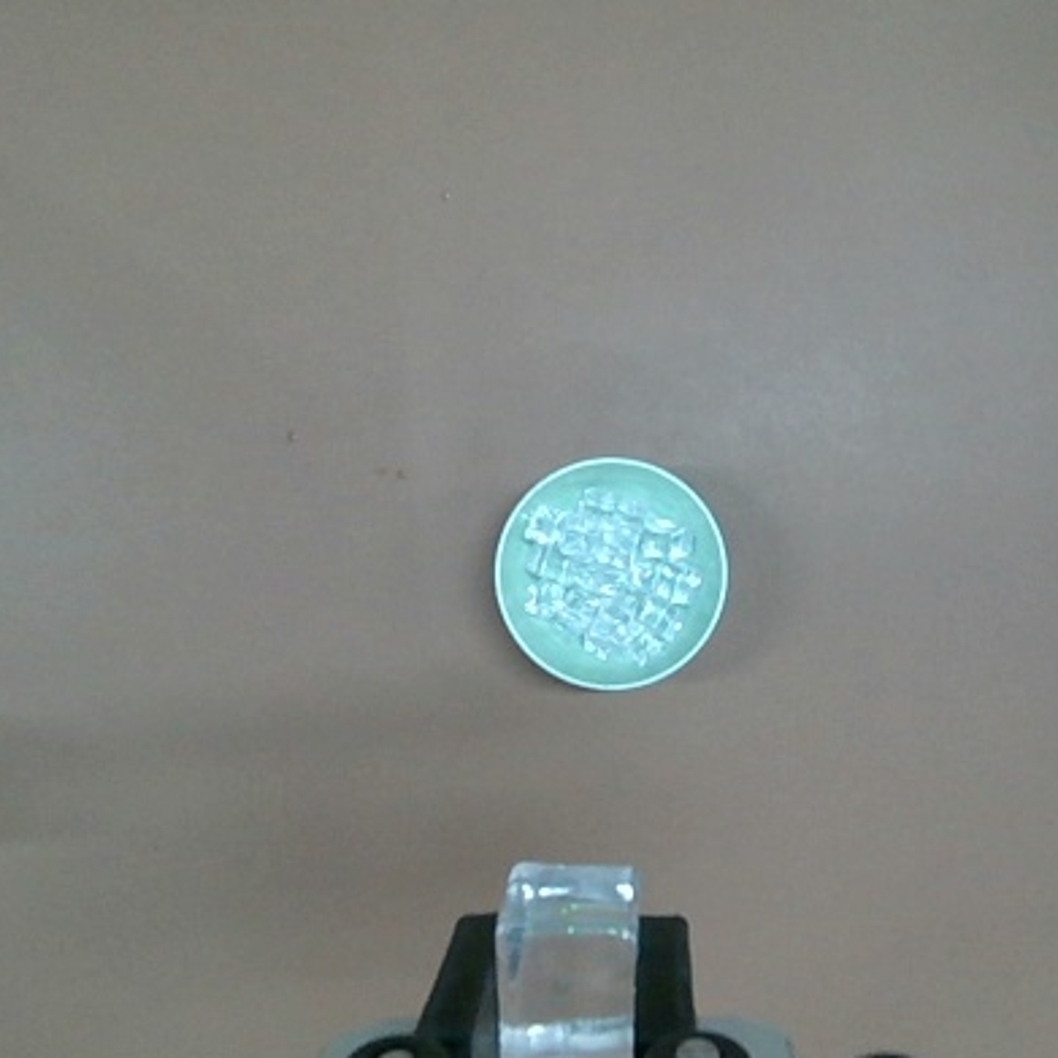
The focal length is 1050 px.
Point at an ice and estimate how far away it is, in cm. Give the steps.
Location: (569, 918)
Edge pixels: (500, 972), (635, 977)
Size in the image = sqrt((635 - 500)**2 + (977 - 972)**2) = 135 px
Actual size ~ 1.9 cm
Distance = focal length * actual size / size in the image = 1050 * 1.9 / 135 = 14.8 cm
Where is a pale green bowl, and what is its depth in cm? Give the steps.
Location: (637, 480)
Edge pixels: (496, 573), (726, 573)
Size in the image = 726 - 496 = 230 px
Actual size ~ 13.5 cm
Distance = focal length * actual size / size in the image = 1050 * 13.5 / 230 = 61.6 cm
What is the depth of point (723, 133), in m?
0.638
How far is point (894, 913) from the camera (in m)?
0.677
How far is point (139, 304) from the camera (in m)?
0.637
